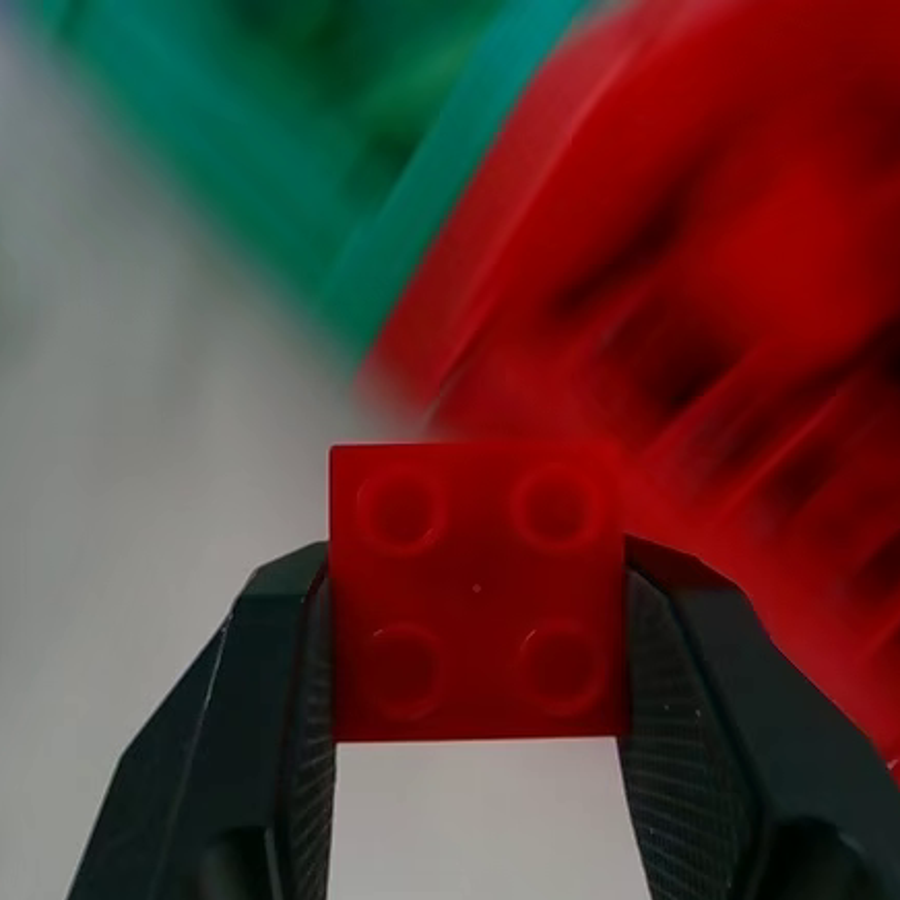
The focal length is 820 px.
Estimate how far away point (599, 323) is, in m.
0.152
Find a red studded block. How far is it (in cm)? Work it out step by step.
Position in the image: (473, 552)
Opposite edges: (474, 444), (478, 737)
Span in the image = sqrt((478 - 474)^2 + (737 - 444)^2) = 293 px
Real span ≈ 3.0 cm
Distance = focal length * real span / span in the image = 820 * 3.0 / 293 = 8.4 cm
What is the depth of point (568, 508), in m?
0.086
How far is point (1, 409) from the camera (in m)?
0.187
